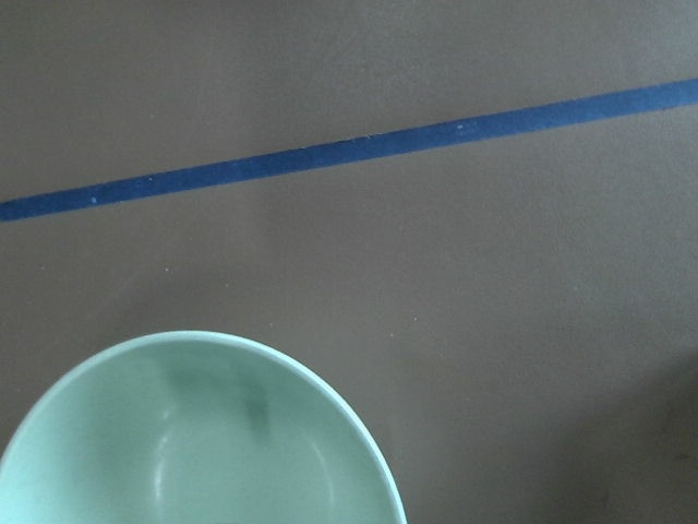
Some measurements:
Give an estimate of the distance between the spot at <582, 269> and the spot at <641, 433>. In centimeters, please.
6.5 cm
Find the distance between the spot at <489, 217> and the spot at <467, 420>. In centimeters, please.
8.1 cm
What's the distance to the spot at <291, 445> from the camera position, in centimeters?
19.7 cm
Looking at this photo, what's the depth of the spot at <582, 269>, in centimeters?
19.7 cm
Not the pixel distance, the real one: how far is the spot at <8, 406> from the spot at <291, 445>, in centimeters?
13.1 cm
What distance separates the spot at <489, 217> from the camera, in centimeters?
20.4 cm
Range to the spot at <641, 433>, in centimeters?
18.9 cm
